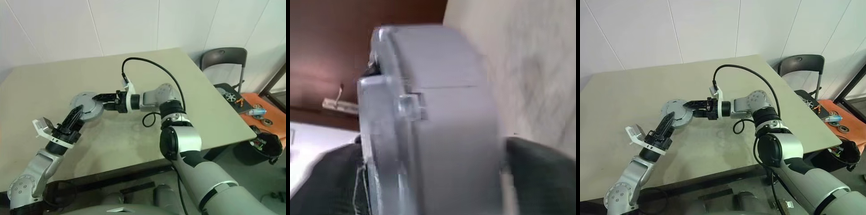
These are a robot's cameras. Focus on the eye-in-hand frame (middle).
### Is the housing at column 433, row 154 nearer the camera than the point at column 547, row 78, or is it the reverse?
housing at column 433, row 154

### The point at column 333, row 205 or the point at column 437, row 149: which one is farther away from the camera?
point at column 437, row 149

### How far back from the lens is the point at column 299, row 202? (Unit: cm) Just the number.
7.1

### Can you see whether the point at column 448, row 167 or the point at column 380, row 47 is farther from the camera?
point at column 380, row 47

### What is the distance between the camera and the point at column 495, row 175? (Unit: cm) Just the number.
9.7

